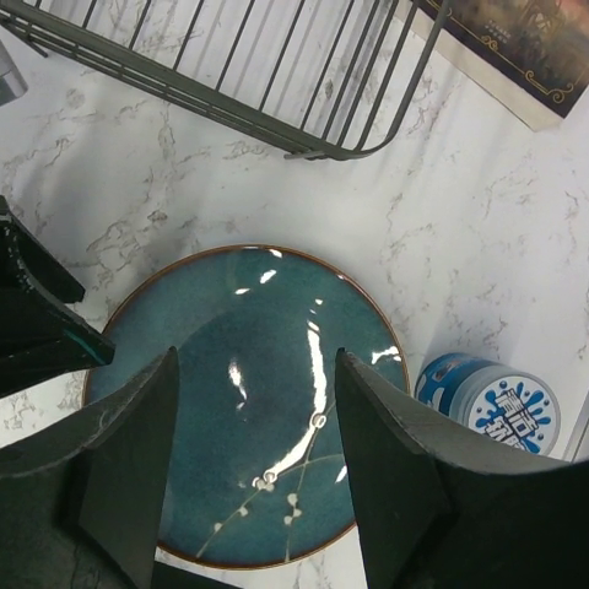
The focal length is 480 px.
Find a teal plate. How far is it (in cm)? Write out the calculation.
Pixel: (258, 318)
Edge pixels: (185, 260), (329, 543)
Size in the image = √((329 − 185)² + (543 − 260)²) = 318 px
Actual size ≈ 21.2 cm
Distance = focal length × actual size ÷ size in the image = 480 × 21.2 ÷ 318 = 32.0 cm
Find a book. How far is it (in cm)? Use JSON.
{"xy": [533, 52], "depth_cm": 33.0}
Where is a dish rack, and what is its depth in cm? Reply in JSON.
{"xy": [296, 74], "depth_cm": 33.7}
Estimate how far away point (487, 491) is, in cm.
4.9
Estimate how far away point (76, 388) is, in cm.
33.0
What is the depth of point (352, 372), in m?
0.122
